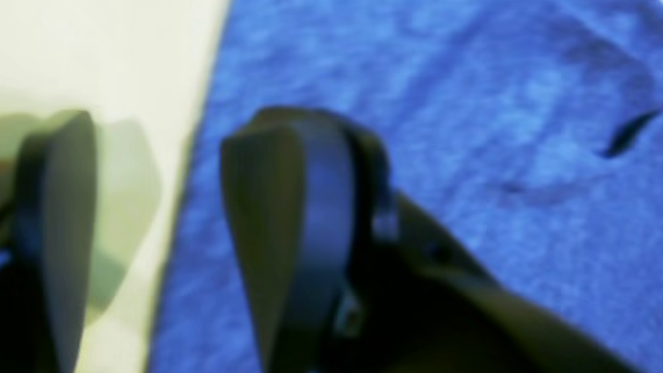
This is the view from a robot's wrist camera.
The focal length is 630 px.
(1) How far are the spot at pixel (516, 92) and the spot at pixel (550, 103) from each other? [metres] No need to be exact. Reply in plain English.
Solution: Taking depth into account, the spot at pixel (516, 92) and the spot at pixel (550, 103) are 0.02 m apart.
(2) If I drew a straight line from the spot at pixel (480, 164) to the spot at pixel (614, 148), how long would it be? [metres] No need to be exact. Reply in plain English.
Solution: In the real scene, the spot at pixel (480, 164) and the spot at pixel (614, 148) are separated by 0.09 m, point to point.
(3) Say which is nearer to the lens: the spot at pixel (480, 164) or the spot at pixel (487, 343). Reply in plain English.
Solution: Between the spot at pixel (480, 164) and the spot at pixel (487, 343), the one more in the foreground is the spot at pixel (487, 343).
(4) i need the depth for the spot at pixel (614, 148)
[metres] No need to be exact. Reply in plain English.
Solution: In camera coordinates, the spot at pixel (614, 148) has a depth of 0.29 m.
